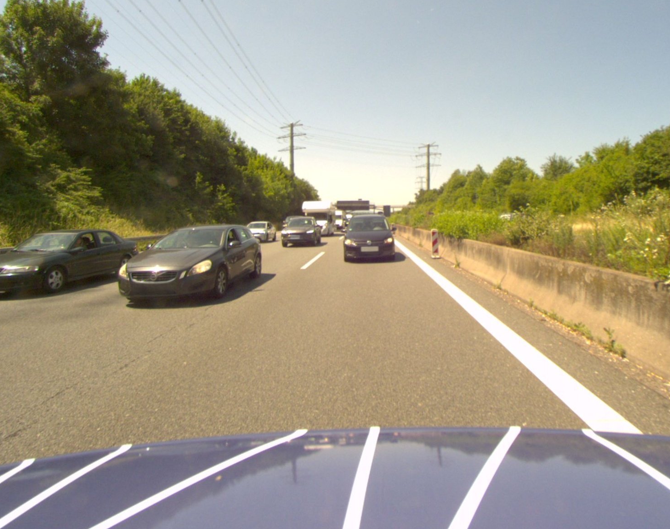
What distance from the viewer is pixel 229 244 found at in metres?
11.0

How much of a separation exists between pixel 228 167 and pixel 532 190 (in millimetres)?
44977

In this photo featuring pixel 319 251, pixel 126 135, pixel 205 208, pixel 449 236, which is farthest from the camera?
pixel 205 208

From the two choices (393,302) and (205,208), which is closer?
(393,302)

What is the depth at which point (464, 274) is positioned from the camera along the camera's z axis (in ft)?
35.3

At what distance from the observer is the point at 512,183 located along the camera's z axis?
65.0 m

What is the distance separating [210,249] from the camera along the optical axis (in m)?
10.8

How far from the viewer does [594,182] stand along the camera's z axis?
48657 mm

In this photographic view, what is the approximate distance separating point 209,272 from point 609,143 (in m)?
62.4

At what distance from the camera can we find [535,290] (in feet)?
21.5

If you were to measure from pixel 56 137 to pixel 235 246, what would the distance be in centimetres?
2589

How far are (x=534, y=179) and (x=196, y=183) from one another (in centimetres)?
5477

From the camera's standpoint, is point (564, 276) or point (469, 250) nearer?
point (564, 276)

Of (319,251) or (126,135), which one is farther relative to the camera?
(126,135)

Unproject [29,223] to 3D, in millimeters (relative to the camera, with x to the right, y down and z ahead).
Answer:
(-14584, -2109, 21510)

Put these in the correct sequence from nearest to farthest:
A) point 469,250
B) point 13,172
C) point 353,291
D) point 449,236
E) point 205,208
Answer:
point 353,291
point 469,250
point 449,236
point 13,172
point 205,208

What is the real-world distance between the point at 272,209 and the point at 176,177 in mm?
23666

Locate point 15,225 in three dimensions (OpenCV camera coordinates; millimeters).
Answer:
(-14716, -1949, 20840)

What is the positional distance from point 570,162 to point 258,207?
54.7 meters

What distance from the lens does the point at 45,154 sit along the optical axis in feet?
93.0

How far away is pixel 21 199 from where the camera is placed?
22.9 m

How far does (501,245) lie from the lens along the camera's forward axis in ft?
29.7

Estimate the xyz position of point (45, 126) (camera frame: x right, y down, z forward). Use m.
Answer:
(-19.89, -9.70, 30.10)
